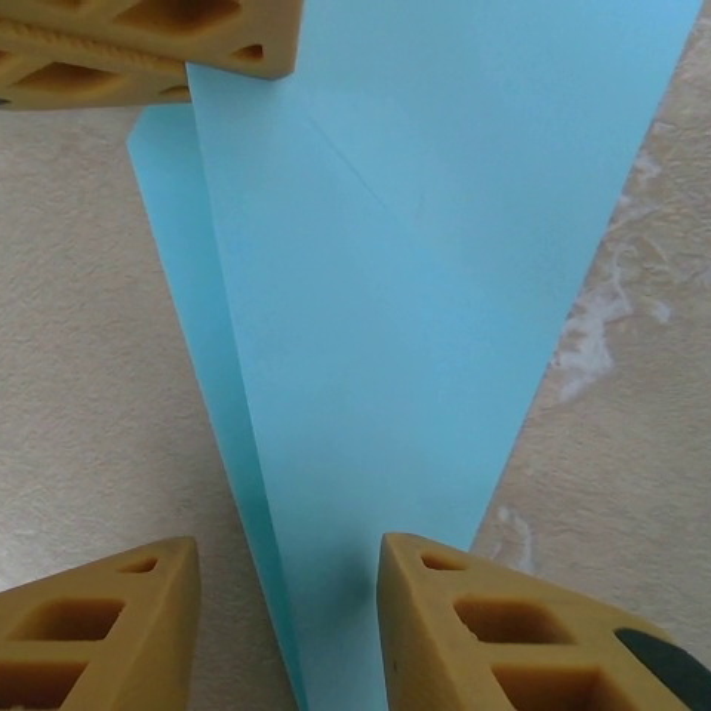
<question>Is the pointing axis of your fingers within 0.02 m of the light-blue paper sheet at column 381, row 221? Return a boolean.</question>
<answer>False</answer>
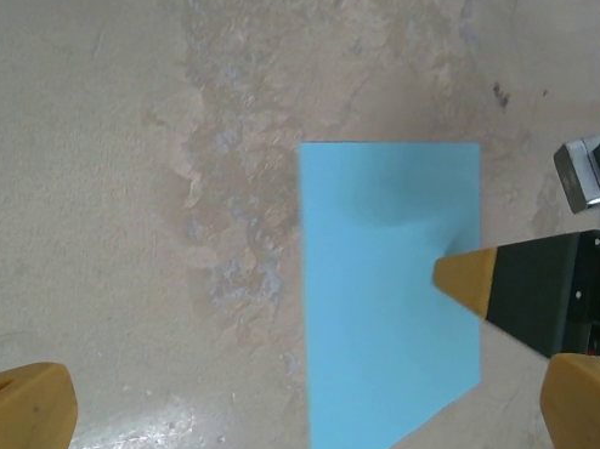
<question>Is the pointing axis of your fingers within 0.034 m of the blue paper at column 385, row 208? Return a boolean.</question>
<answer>False</answer>
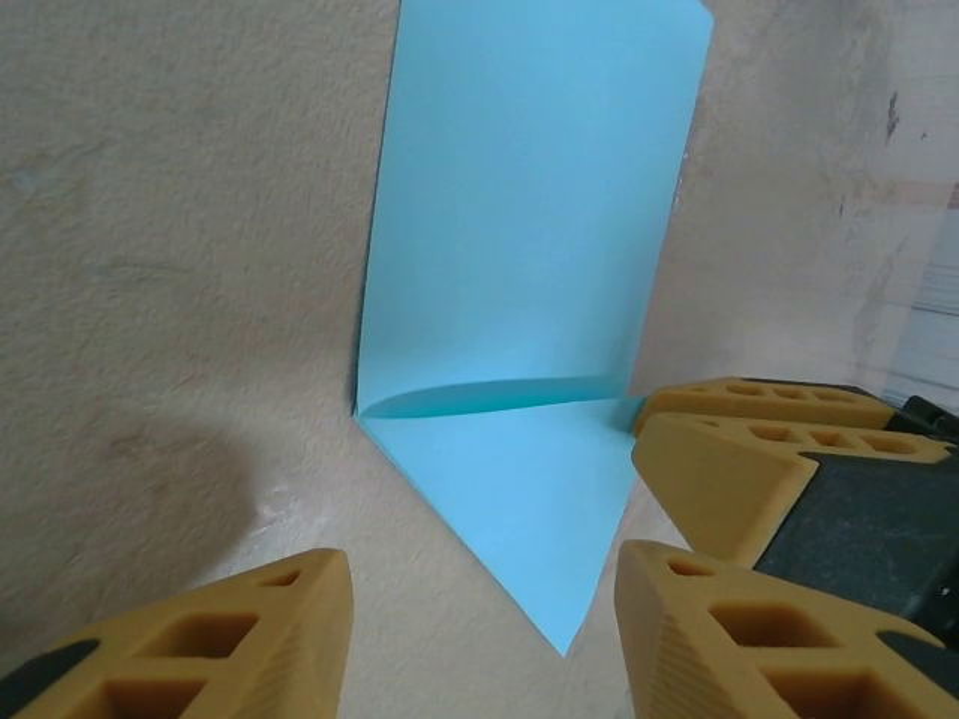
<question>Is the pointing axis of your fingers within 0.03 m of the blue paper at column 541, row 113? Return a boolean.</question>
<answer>False</answer>
